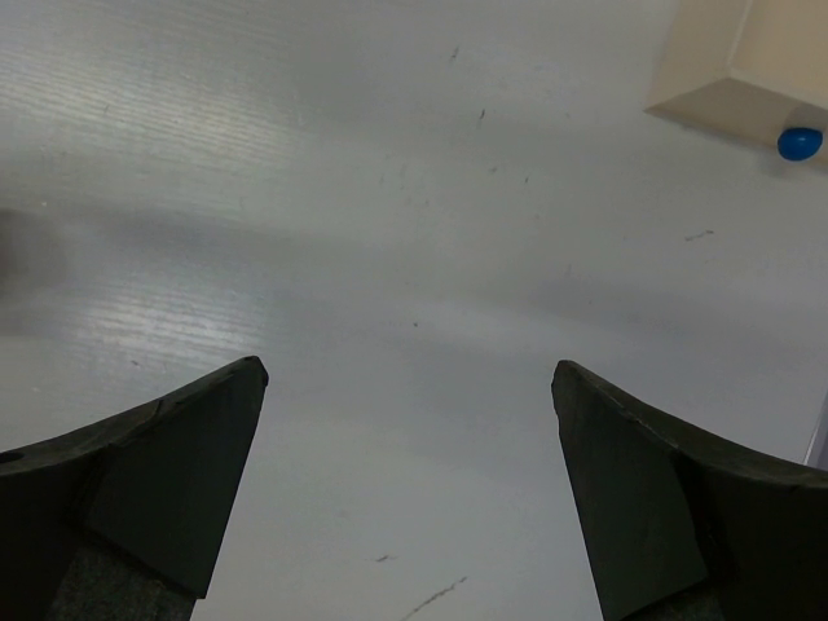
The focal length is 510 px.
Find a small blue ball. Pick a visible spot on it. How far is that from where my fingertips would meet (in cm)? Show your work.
Where the fingertips would meet: at (406, 371), depth ~ 14.9 cm
Small blue ball: at (800, 142), depth ~ 26.3 cm
Forward = object depth - fingertip depth = 26.3 - 14.9 = 11.4 cm
Right of the fingertips ~ 20.2 cm
Down from the fingertips ~ -10.5 cm
Total distance = sqrt(forward**2 + right**2 + down**2) = sqrt(11.4**2 + 20.2**2 + (-10.5)**2) = 25.5 cm
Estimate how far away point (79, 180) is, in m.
0.271
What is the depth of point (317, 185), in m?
0.283
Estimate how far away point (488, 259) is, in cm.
29.9
